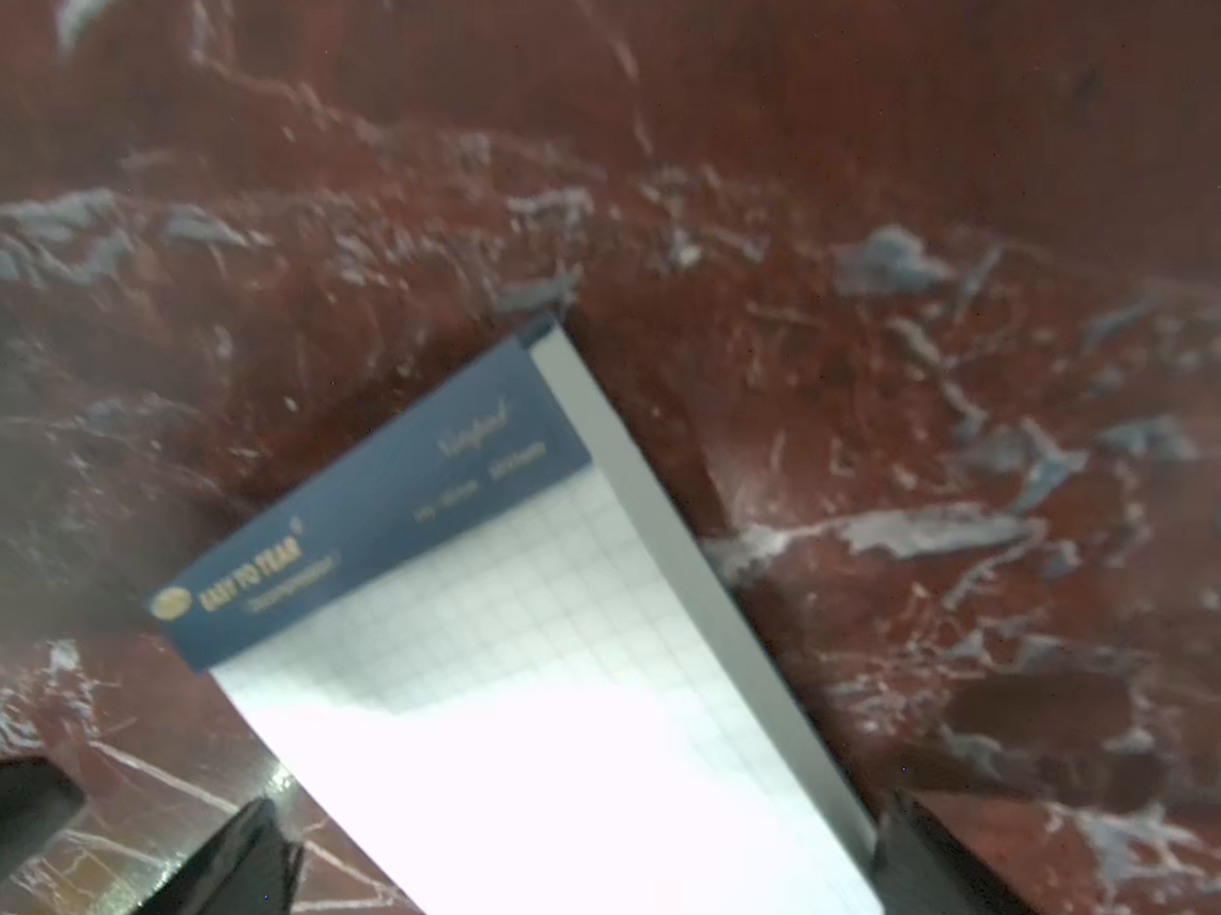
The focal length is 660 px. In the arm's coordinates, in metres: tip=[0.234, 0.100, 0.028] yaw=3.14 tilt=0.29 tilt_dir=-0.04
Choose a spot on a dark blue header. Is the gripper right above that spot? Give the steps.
Dark blue header: at (484, 445)
Spot straight below the gripper: (594, 780)
Offset right in the picture ≈ -0.014 m
Offset up in the picture ≈ 0.053 m
Picture right, in the arm's axes = (cos(yaw), sin(yaw)) = (cos(3.14), sin(3.14)) = (-1.000, 0.002)
Picture up, in the arm's axes = (-sin(yaw), cos(yaw)) = (-0.002, -1.000)
Move = offset right × picture right + offset up × picture up = -0.014 × (-1.000, 0.002) + 0.053 × (-0.002, -1.000) = (0.014, -0.053) m
New position = tip + move = (0.234, 0.100) + (0.014, -0.053) = (0.248, 0.047) m
Distance to move = √(0.014² + (-0.053)²) = 0.055 m
Lined up (within 0.02 m)? 0.055 ≥ 0.02, so no
